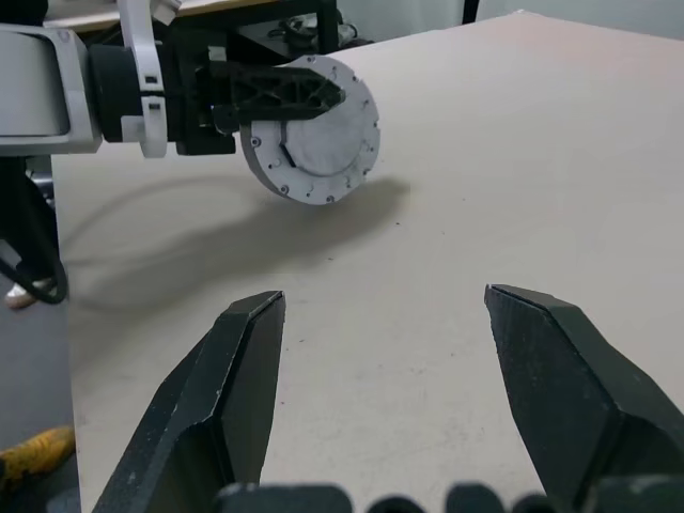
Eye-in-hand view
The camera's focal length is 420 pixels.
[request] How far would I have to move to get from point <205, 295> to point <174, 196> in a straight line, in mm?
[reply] About 121 millimetres apart.
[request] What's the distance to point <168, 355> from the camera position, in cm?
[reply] 21.4 centimetres from the camera.
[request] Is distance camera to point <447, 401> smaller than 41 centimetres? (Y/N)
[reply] Y.
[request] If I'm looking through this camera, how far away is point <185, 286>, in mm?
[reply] Point <185, 286> sits about 251 millimetres away.
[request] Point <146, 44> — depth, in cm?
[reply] I'd say 20.1 centimetres.
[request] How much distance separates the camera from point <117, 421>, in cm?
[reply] Looks like 19.0 centimetres.
